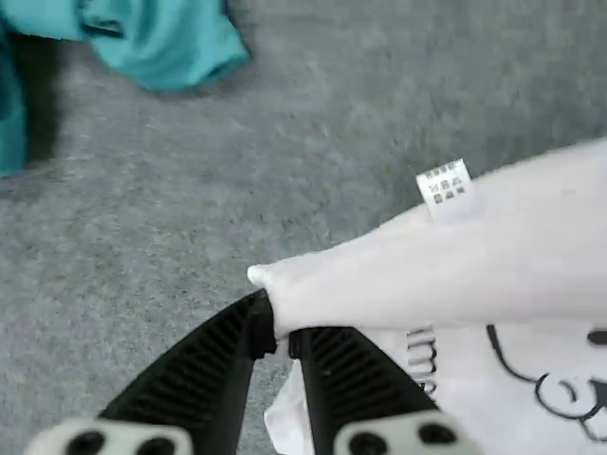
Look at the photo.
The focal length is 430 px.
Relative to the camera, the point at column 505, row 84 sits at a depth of 189 millimetres.
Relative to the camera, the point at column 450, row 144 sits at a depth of 196 millimetres.
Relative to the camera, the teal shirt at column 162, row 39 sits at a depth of 189 millimetres.
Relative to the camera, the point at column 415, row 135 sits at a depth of 198 millimetres.
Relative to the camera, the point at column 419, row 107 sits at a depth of 196 millimetres.
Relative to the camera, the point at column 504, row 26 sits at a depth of 185 millimetres.
